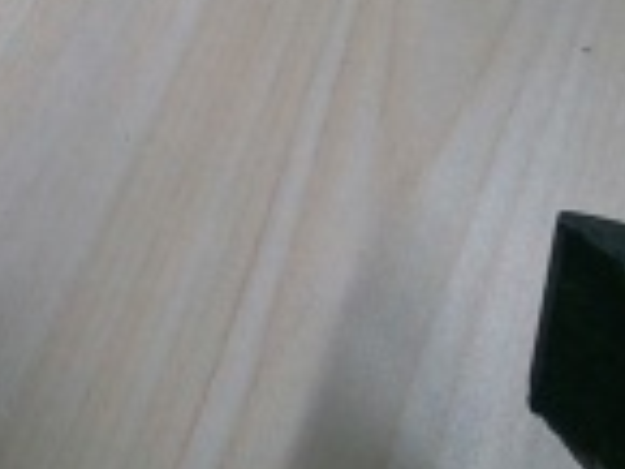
Measured from the camera, the point at x=247, y=131 is 5.5 inches away.
Of the point at x=105, y=415 and the point at x=153, y=92, the lower depth value goes to the point at x=105, y=415.
The distance between the camera and the point at x=614, y=428 comes out to 3.6 inches.
The point at x=424, y=23 has a depth from the camera of 6.1 inches.
